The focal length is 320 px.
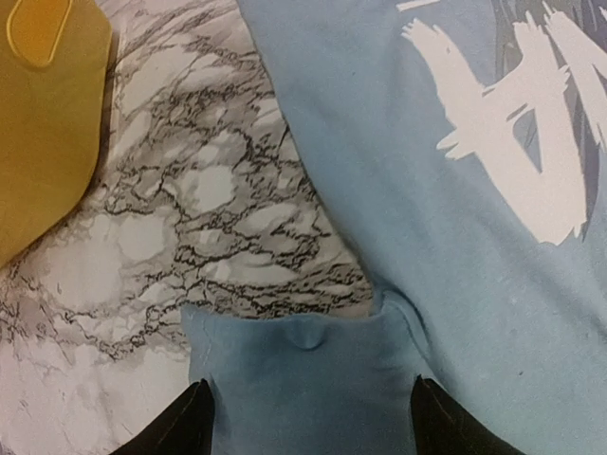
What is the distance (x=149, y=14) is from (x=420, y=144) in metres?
0.228

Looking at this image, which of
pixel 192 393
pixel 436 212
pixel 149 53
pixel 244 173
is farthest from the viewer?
pixel 149 53

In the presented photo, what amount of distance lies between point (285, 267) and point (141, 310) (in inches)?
2.91

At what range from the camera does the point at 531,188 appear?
3.98 inches

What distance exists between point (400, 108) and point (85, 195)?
177mm

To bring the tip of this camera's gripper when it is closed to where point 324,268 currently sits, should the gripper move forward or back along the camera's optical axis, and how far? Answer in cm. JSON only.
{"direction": "forward", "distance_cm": 2.5}

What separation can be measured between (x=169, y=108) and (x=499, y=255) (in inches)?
6.76

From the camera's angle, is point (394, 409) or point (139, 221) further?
point (139, 221)

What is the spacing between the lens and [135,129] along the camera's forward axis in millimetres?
158

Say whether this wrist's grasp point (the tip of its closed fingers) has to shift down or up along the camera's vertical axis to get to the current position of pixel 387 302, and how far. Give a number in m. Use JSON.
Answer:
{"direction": "up", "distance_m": 0.030}

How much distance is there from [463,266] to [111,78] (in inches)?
9.46

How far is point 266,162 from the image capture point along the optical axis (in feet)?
0.434

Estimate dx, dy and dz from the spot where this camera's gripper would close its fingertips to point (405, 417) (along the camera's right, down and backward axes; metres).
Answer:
(0.032, 0.010, -0.002)

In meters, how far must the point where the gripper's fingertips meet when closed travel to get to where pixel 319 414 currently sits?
0.015

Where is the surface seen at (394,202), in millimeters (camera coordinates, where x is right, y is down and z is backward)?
(30, -11, -111)

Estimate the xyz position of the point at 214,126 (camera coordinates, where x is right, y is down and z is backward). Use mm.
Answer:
(-45, -52, -144)

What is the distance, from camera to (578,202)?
9.5cm

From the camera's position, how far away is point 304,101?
5.01 inches

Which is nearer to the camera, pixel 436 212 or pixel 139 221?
pixel 436 212

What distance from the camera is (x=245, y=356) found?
115mm

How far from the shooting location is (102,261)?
0.475 feet

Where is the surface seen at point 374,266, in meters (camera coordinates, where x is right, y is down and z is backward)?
(0.022, 0.011, -0.107)

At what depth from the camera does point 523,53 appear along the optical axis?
0.113 m

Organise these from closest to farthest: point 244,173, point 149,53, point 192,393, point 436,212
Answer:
point 192,393 → point 436,212 → point 244,173 → point 149,53

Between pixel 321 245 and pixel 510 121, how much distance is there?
3.69 inches

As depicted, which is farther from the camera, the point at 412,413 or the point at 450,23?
the point at 450,23

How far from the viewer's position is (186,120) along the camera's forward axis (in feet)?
0.489
